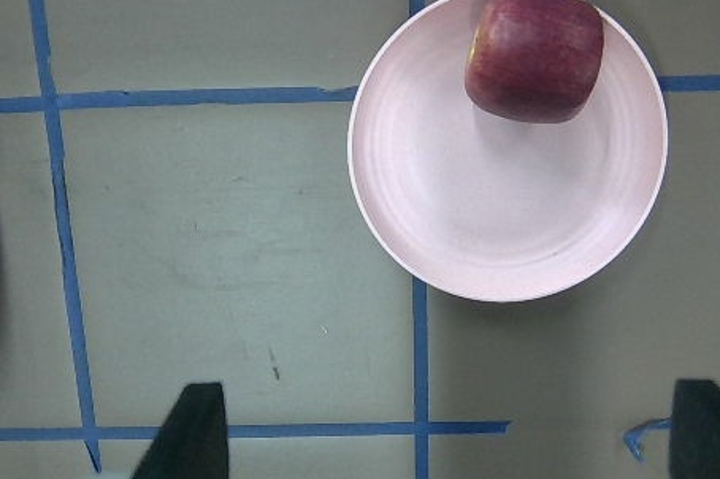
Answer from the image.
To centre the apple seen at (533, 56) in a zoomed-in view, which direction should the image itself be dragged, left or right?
Left

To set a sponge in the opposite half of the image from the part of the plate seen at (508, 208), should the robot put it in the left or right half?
Left

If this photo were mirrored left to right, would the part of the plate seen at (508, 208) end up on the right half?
No

